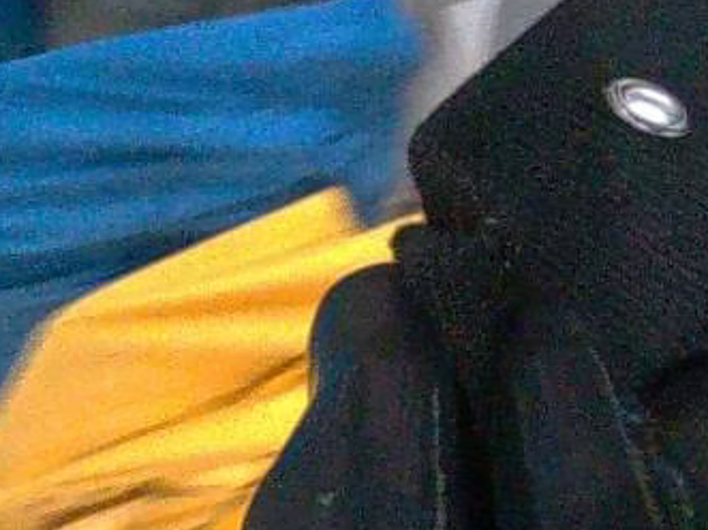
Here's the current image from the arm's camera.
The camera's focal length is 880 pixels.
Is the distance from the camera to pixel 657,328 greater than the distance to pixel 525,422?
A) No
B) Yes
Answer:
B
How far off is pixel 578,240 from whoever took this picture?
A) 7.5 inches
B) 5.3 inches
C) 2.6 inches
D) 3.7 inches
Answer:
D
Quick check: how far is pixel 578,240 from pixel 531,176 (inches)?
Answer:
0.3 inches
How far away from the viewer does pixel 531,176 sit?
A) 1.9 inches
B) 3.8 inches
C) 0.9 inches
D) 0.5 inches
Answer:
B
